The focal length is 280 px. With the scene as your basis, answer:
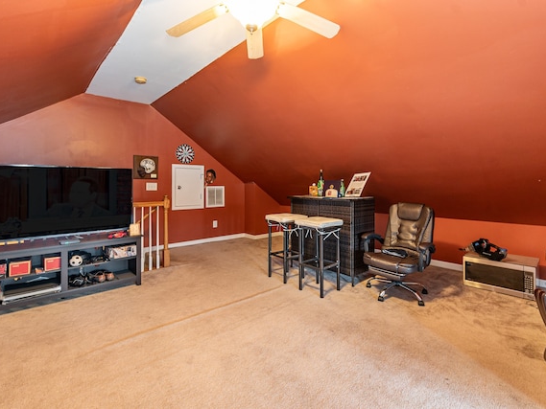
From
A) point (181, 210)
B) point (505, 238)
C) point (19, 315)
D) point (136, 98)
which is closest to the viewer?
point (19, 315)

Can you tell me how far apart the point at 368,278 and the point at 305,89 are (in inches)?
96.9

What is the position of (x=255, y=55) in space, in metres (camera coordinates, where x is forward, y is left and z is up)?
(2.14, 0.13, 1.13)

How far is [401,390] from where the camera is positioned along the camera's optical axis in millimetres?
1655

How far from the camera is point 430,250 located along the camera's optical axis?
9.55 feet

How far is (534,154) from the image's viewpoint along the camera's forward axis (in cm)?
246

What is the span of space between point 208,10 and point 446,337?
2873 millimetres

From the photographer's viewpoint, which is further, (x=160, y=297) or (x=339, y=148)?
(x=339, y=148)

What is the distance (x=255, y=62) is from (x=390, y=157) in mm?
1825

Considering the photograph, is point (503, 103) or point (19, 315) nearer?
point (503, 103)

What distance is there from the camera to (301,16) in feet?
5.73

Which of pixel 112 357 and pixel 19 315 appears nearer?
pixel 112 357

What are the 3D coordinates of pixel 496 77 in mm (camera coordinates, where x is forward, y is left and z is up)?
(2004, -1575, 900)

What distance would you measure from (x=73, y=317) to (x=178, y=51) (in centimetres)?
273

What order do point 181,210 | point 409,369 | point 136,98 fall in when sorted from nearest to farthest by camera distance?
1. point 409,369
2. point 136,98
3. point 181,210

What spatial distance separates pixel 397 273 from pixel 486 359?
1026 millimetres

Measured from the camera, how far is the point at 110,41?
254 cm

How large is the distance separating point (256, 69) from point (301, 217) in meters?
1.75

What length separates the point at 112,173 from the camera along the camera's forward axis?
3.40m

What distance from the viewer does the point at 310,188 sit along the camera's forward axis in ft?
13.3

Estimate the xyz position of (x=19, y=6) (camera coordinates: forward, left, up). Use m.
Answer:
(1.34, 1.21, 0.95)

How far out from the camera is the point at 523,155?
8.25 feet

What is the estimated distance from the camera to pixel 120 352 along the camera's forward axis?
202cm
